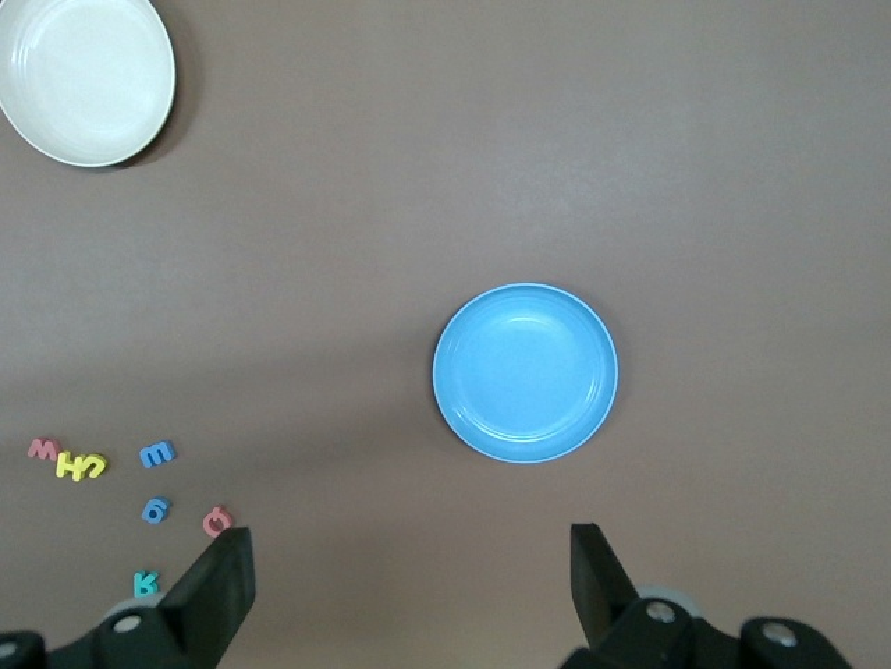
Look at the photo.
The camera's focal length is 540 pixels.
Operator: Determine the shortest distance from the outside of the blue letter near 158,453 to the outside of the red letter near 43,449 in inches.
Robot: about 3.9 inches
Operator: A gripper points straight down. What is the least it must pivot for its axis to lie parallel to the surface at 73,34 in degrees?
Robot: about 89 degrees
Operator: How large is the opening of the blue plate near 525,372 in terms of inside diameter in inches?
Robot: about 7.3 inches
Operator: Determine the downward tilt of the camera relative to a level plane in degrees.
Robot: about 81 degrees
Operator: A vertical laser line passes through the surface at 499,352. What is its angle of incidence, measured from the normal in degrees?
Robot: about 1 degree
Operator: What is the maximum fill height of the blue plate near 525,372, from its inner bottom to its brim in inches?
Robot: about 0.8 inches
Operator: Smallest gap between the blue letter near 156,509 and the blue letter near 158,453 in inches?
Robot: about 1.6 inches
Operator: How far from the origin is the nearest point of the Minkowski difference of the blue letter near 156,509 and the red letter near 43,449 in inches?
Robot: about 4.6 inches
